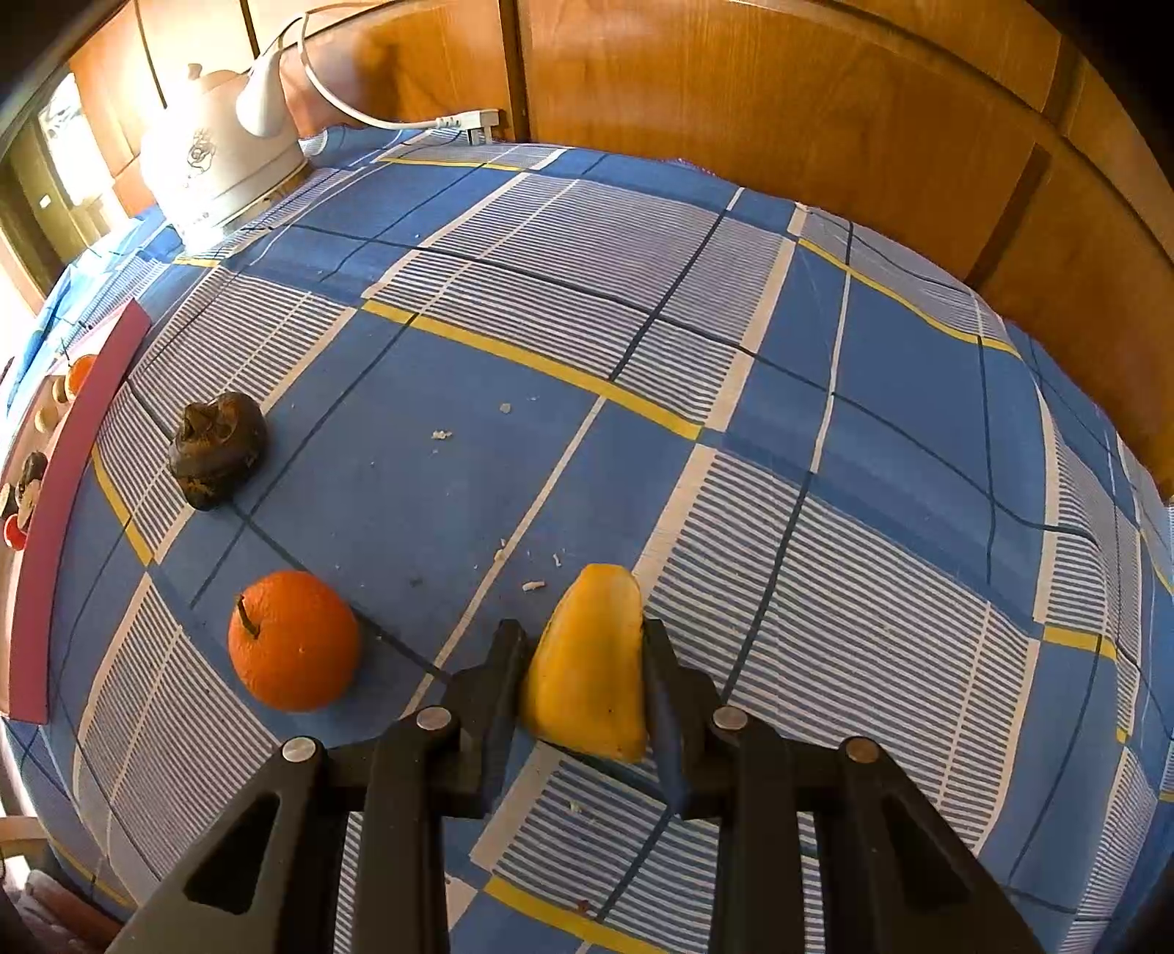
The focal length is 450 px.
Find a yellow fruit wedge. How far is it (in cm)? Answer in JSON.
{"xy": [580, 700], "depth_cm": 9.1}
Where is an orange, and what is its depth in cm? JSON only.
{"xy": [291, 630], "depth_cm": 9.2}
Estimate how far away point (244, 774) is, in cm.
9.9
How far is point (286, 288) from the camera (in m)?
0.194
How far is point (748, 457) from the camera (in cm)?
14.5
